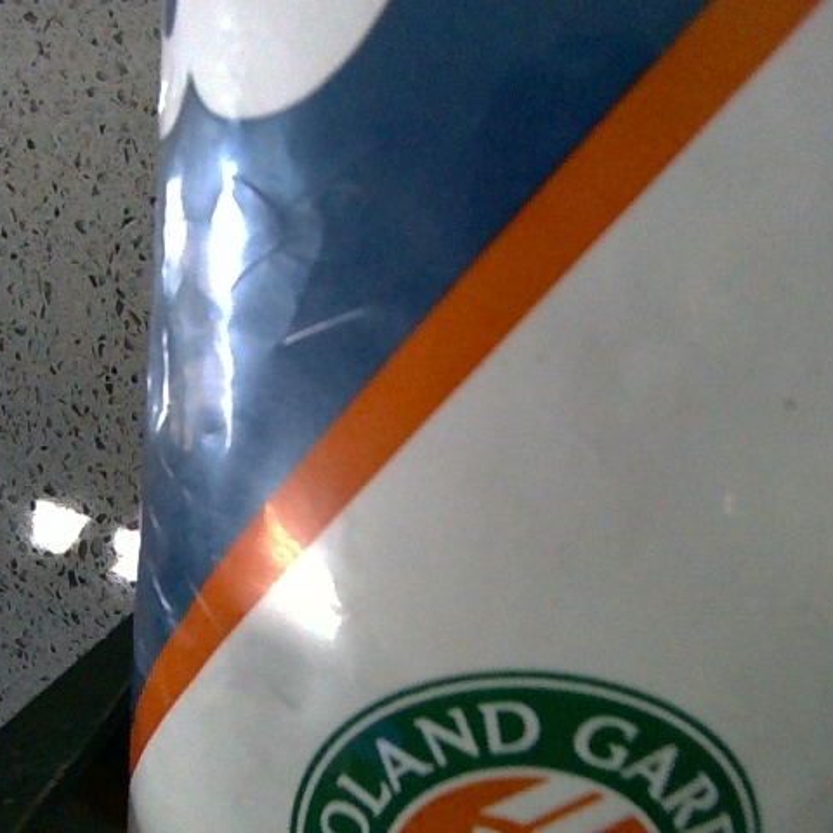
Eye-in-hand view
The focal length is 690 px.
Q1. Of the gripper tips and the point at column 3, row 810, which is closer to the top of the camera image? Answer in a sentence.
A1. The gripper tips are nearer the top of the camera image than the point at column 3, row 810.

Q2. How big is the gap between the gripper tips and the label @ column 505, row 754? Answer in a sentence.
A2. The distance separating the label @ column 505, row 754 from the fingertips is 1.7 in.

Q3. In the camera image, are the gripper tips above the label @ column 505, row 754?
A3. Yes.

